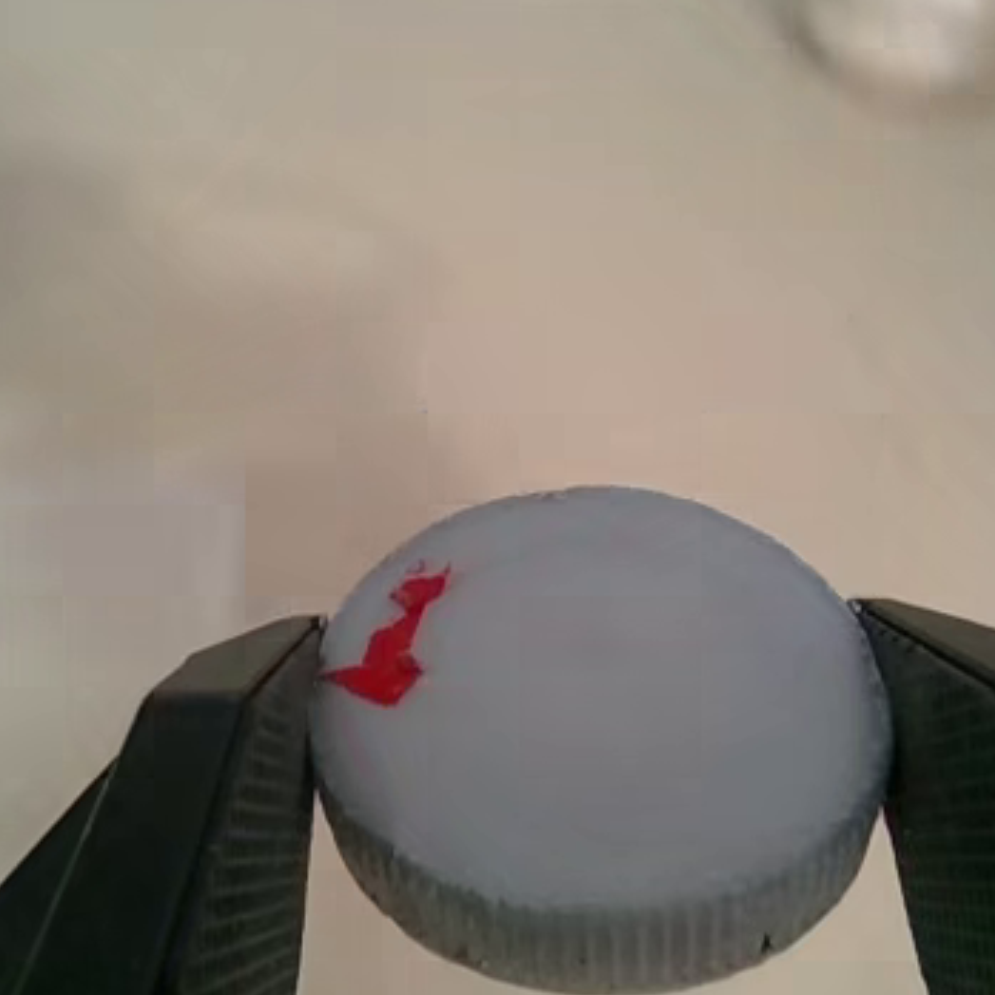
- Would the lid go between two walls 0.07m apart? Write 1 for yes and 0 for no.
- 1
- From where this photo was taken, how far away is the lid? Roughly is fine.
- The lid sits about 0.09m away.
